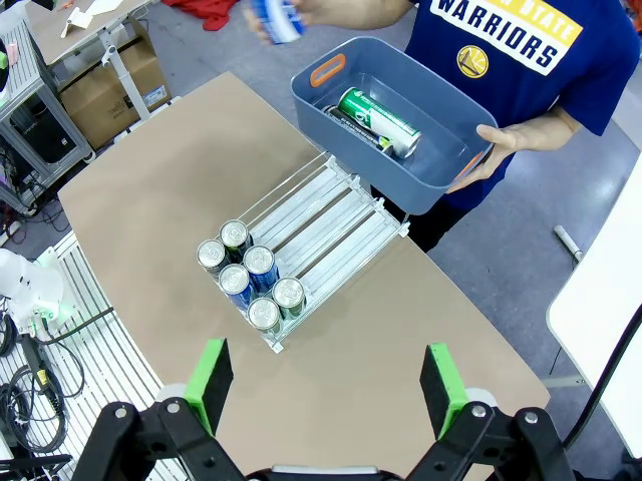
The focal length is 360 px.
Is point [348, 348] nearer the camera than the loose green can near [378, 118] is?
No.

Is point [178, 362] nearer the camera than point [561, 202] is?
Yes.

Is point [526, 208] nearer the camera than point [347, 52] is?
No.

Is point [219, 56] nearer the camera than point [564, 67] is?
No.

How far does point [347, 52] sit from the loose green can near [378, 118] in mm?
About 135 millimetres.

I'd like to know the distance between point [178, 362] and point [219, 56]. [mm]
About 2107 millimetres.

